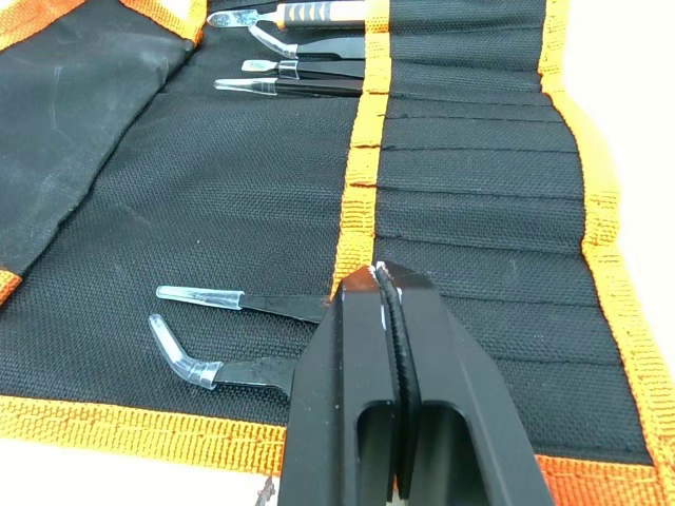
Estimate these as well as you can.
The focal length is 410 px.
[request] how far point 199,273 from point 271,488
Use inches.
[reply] Just about 2.2 in.
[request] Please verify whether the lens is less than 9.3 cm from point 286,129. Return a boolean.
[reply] False
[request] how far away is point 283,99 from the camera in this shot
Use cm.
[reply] Roughly 15.5 cm from the viewpoint.
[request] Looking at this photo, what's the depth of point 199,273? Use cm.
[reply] The depth is 11.3 cm.
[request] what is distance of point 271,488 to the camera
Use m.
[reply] Roughly 0.085 m from the viewpoint.
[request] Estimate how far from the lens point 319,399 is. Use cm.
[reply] It's about 5.9 cm away.
